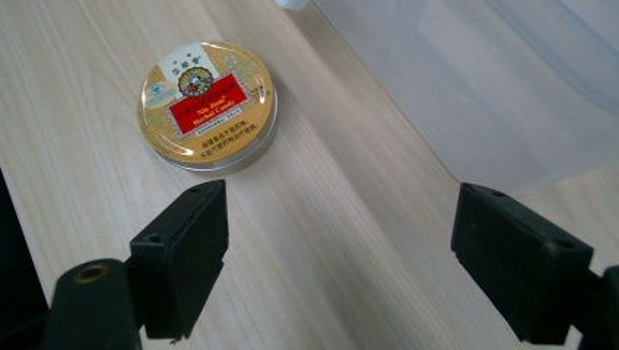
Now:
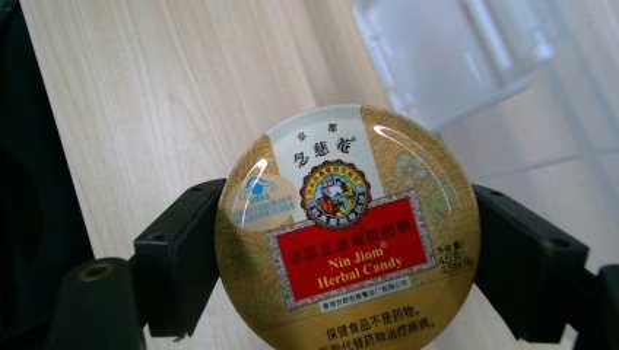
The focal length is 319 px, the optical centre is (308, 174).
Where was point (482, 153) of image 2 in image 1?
[395, 53]
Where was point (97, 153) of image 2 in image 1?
[21, 131]
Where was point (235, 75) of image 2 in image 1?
[149, 37]
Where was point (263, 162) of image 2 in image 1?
moved
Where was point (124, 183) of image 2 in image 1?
[50, 151]
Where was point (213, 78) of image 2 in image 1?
[129, 44]
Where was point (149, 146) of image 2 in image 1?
[73, 114]
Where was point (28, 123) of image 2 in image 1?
out of view
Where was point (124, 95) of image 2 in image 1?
[47, 75]
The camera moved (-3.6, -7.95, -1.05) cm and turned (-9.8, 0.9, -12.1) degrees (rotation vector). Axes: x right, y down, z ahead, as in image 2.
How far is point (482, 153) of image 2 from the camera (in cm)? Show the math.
Match in image 1: (395, 53)
Lens distortion: small
Corrected for the turn = (395, 53) rotated by (9.8, -0.9, 12.1) degrees = (427, 10)
Parallax in y = 10 - 153 = -143 px
Pixels from centre = 10 - 174 = -164 px
Depth = (focal length * move down - pixels from centre * move ahead) / parallax = (319 * (-7.95) - (-164) * (-1.05)) / (-143) = (-2536.05 - 172.2) / (-143) = -2708.25 / (-143) = 18.9 cm
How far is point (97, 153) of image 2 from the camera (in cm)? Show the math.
Match in image 1: (21, 131)
Lens distortion: small
Corrected for the turn = (21, 131) rotated by (9.8, -0.9, 12.1) degrees = (18, 7)
Parallax in y = 7 - 153 = -146 px
Pixels from centre = 7 - 174 = -167 px
Depth = (focal length * move down - pixels from centre * move ahead) / parallax = (319 * (-7.95) - (-167) * (-1.05)) / (-146) = (-2536.05 - 175.35) / (-146) = -2711.4 / (-146) = 18.6 cm
